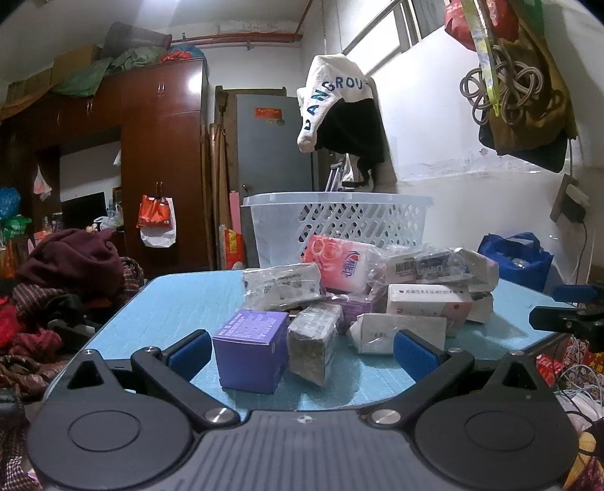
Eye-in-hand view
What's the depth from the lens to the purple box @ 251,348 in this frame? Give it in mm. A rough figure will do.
About 157mm.
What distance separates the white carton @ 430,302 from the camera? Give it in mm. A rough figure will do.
About 208mm.
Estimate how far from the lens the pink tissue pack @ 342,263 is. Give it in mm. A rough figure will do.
About 285mm.
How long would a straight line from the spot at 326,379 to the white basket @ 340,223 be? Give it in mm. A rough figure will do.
About 226mm.
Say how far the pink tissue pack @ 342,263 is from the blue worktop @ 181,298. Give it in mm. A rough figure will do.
About 224mm.
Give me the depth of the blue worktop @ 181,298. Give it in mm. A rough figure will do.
About 360mm.
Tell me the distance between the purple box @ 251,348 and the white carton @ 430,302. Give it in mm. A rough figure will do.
About 143mm.
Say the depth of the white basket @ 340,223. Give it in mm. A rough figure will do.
About 361mm.
